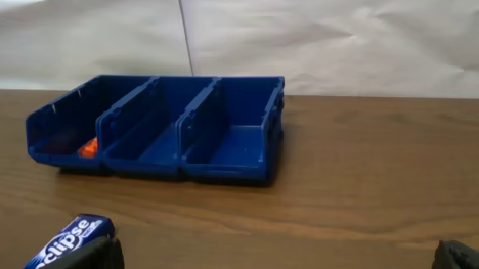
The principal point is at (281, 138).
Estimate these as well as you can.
Describe the blue candy's position with the gripper's fingertips as the reference point: three values x, y, z in centimetres, camera axes x right, y down, z forward.
(-19.5, 6.3, 19.8)
